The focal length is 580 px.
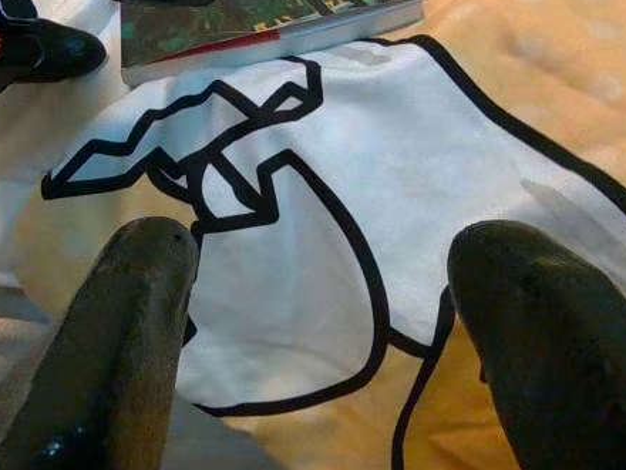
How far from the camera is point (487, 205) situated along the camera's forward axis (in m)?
0.214

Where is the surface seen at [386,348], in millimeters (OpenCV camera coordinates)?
(28, 43, 228)

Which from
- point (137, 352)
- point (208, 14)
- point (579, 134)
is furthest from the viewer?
point (208, 14)

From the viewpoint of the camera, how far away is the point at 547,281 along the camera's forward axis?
0.256ft

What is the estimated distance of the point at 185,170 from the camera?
23.0cm

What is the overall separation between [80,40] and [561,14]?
205mm

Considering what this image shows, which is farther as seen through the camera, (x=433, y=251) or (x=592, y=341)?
(x=433, y=251)

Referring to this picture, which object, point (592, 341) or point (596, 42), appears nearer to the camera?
point (592, 341)

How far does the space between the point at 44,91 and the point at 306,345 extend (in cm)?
16.7

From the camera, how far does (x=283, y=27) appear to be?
0.832 ft

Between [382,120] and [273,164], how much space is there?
46 mm

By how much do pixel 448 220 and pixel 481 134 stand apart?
0.035 metres

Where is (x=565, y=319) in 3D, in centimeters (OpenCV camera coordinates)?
(3.0, 1.0, 7.2)

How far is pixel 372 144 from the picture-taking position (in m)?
0.224

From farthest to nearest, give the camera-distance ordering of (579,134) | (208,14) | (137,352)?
(208,14) → (579,134) → (137,352)

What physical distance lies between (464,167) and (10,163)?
0.195 m

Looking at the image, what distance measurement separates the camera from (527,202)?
0.691 feet

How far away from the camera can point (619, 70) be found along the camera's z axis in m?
0.214

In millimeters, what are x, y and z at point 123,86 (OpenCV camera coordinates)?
(-88, -68, 258)

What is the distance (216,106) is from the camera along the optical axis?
0.235 metres

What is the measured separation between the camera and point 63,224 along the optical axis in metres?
0.233

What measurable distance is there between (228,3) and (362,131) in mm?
103

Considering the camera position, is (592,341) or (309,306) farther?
(309,306)
